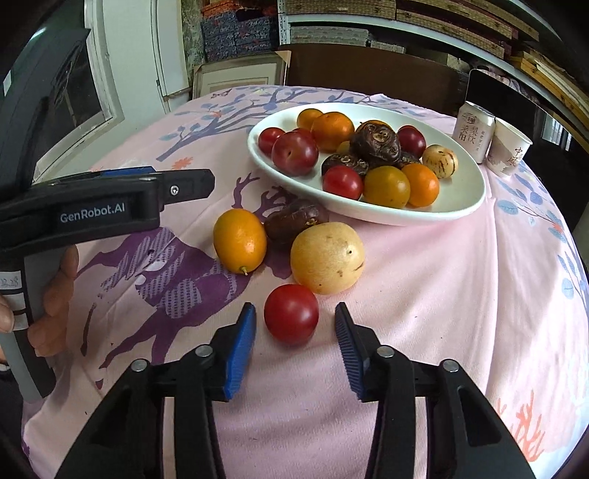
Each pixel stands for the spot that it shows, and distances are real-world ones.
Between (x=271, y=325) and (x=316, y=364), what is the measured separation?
1.28 inches

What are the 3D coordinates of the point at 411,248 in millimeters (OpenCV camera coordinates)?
(87, -2, 155)

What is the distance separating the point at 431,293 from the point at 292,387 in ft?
0.35

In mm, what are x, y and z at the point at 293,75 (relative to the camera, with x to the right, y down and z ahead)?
(-11, -889, 898)

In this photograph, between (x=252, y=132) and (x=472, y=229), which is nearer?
(x=472, y=229)

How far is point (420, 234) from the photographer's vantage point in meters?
0.16

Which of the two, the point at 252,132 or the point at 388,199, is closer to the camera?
the point at 388,199

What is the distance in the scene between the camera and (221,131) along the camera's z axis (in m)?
0.30

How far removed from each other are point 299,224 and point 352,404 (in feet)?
0.34

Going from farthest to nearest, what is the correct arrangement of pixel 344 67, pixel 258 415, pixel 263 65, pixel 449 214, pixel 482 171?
pixel 263 65, pixel 344 67, pixel 482 171, pixel 449 214, pixel 258 415

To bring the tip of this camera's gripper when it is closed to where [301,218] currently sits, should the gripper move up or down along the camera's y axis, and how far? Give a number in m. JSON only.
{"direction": "up", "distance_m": 0.055}

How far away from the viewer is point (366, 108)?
279 millimetres

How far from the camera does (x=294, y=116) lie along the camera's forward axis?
10.35 inches

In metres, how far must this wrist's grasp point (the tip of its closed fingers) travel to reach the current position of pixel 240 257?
0.05

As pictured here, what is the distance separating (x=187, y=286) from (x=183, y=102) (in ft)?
5.04

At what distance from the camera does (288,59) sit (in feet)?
2.69

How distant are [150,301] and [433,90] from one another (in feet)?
3.85

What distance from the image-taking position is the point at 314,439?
3.30 inches

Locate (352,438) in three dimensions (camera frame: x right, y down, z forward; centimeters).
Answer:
(2.9, 9.4, 8.3)

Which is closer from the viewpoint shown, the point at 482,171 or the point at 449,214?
the point at 449,214

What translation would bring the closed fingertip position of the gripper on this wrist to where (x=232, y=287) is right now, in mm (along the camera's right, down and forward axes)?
(-41, -14, 11)

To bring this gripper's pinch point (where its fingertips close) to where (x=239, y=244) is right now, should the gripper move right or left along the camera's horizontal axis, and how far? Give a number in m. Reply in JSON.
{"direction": "left", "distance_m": 0.034}

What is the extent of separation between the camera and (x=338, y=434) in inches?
3.33

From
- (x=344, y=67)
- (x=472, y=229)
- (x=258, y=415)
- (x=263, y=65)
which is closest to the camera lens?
(x=258, y=415)

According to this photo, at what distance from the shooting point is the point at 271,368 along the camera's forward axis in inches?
4.31

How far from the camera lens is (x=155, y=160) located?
0.865ft

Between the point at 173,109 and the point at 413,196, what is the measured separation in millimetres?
1525
